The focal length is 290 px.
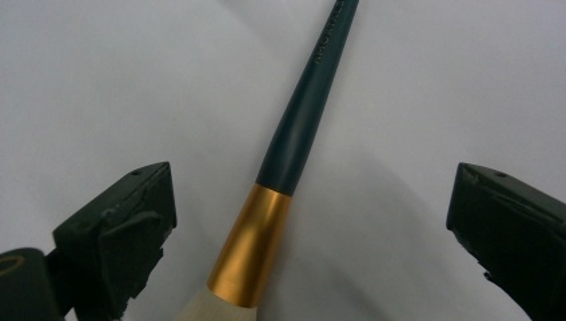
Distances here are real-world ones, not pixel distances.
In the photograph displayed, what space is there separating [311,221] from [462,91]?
0.289ft

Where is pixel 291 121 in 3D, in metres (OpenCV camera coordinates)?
(0.004, -0.016, 0.119)

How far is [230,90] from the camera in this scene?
0.14 meters

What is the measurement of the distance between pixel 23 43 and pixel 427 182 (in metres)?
0.21

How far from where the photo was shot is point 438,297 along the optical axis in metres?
0.12

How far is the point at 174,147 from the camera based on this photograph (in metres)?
0.14

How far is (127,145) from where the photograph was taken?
13.7cm

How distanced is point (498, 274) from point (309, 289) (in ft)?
0.24

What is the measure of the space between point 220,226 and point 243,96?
6.0cm

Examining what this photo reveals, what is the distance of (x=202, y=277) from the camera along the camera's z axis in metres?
0.13

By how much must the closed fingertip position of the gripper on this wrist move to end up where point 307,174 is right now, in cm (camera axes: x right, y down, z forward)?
(0.2, 0.0, 1.8)

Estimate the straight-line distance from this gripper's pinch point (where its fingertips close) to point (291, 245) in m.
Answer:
0.04

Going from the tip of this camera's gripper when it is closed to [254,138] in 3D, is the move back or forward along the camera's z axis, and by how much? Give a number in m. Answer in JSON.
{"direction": "forward", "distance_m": 0.021}

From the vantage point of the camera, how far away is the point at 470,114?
127 mm

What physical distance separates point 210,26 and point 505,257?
143 millimetres

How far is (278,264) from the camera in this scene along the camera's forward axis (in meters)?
0.13

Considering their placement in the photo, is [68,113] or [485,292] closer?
[485,292]

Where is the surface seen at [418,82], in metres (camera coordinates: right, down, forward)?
(0.061, -0.035, 0.130)

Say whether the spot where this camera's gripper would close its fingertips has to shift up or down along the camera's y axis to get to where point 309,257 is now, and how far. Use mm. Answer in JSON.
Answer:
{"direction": "down", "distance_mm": 36}

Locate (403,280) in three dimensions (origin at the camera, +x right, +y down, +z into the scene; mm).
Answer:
(52, 51, 123)

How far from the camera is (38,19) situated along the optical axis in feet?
0.48

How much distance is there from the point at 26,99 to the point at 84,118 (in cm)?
3.3

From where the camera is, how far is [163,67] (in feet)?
0.46

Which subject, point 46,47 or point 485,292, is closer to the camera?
point 485,292
